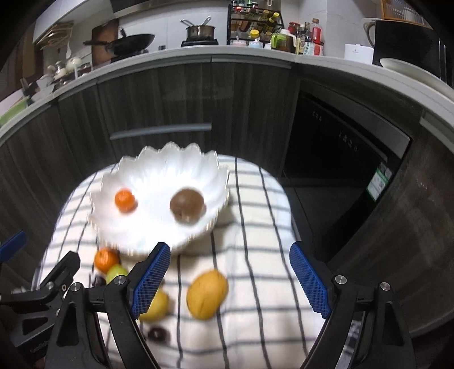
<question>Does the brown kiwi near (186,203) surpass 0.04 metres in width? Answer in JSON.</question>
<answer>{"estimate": true}</answer>
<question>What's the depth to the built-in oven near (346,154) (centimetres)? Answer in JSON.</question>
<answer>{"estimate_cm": 41.9}</answer>
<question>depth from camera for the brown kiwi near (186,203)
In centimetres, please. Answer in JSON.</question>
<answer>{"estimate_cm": 29.3}</answer>
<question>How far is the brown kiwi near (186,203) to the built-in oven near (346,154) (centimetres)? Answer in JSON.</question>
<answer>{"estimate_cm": 45.1}</answer>
